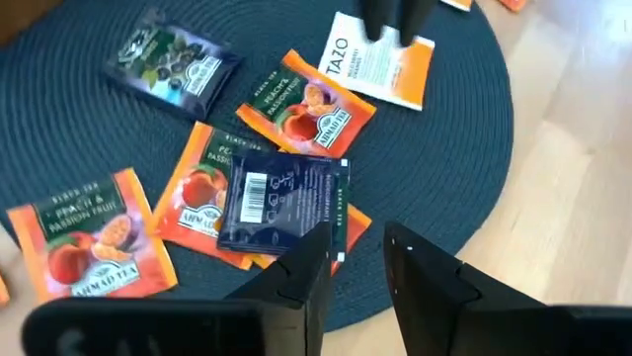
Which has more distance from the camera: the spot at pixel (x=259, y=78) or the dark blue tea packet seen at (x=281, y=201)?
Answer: spot at pixel (x=259, y=78)
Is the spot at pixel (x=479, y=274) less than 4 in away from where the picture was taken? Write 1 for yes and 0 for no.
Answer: 1
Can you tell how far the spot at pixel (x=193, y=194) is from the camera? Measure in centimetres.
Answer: 20.0
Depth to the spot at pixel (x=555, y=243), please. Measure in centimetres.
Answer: 23.4
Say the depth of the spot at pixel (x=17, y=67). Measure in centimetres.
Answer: 20.9
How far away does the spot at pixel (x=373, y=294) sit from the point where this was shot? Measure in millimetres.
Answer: 201
